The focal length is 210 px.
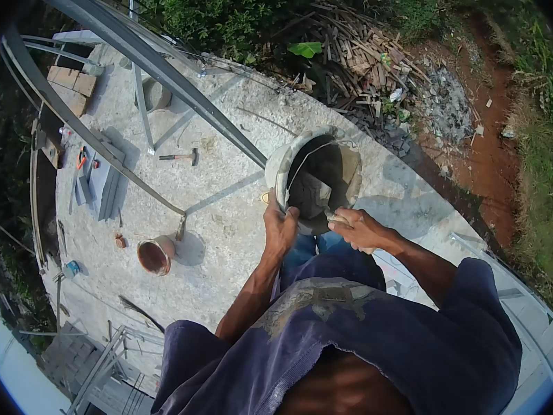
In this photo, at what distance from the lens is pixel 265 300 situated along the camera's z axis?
38.5 centimetres

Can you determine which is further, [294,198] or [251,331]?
[294,198]

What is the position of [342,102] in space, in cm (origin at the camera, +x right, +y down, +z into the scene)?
(165.3, -264.6, 473.5)

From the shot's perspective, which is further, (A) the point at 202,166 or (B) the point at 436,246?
(B) the point at 436,246

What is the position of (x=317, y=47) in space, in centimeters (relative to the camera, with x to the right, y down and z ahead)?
(65.6, -262.0, 270.2)

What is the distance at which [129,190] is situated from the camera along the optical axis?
1346 millimetres

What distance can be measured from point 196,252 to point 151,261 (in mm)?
378

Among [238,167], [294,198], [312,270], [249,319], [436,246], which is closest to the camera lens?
[249,319]

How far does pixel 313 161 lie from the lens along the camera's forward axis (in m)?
0.586

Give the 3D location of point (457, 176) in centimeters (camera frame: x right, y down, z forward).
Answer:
(700.9, -121.8, 596.8)

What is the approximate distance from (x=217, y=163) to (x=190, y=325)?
43.98 inches

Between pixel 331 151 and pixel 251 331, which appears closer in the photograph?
pixel 251 331

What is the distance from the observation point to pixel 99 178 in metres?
1.171

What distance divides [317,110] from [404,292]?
1.560 meters

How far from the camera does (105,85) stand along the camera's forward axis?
1063mm

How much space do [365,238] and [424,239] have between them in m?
1.447

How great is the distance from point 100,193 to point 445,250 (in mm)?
2889

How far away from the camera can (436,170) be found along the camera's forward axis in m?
5.980

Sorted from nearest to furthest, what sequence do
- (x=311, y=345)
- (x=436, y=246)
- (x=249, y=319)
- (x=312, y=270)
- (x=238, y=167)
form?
(x=311, y=345) → (x=249, y=319) → (x=312, y=270) → (x=238, y=167) → (x=436, y=246)

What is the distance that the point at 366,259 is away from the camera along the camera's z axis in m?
0.552

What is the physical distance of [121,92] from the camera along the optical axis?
1114 mm

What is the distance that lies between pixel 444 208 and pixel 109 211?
106.93 inches

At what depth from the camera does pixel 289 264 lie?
617 millimetres
